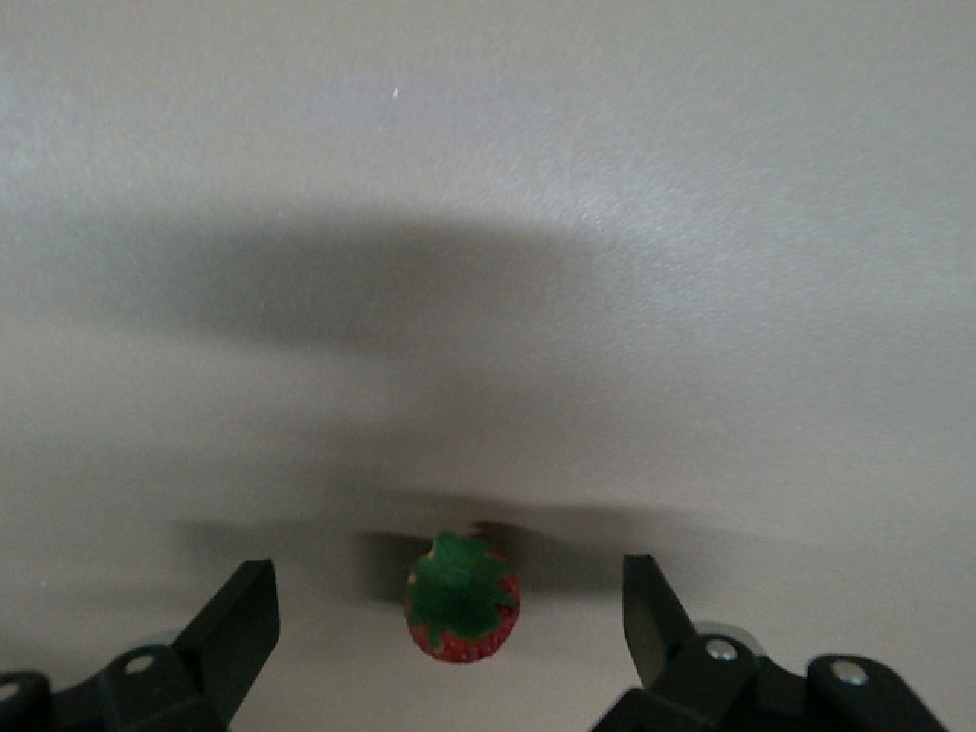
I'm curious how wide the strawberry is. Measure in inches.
1.1 inches
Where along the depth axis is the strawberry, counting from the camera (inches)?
5.9 inches
